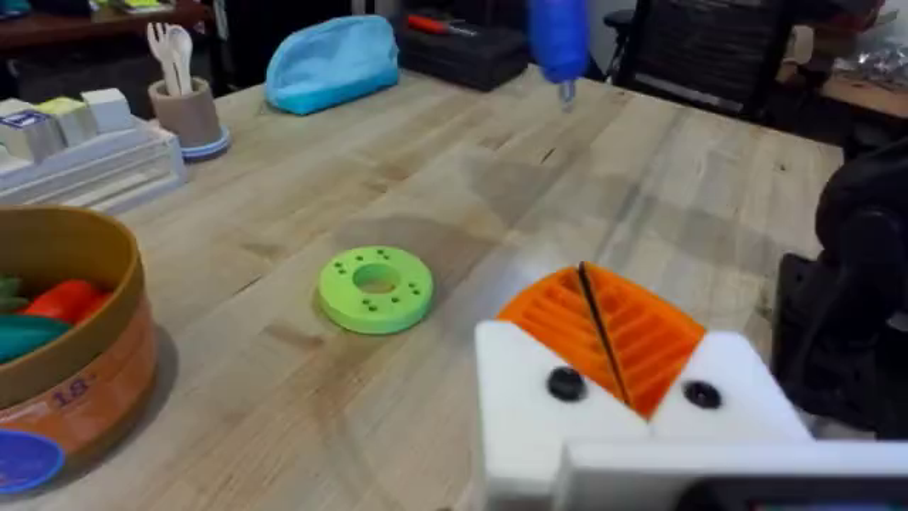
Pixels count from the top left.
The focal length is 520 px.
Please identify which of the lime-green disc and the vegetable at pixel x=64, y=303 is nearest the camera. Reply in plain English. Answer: It looks like the vegetable is nearer.
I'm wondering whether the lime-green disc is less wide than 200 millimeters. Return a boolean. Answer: true
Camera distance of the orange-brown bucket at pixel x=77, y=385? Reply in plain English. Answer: The orange-brown bucket at pixel x=77, y=385 sits about 246 millimeters away.
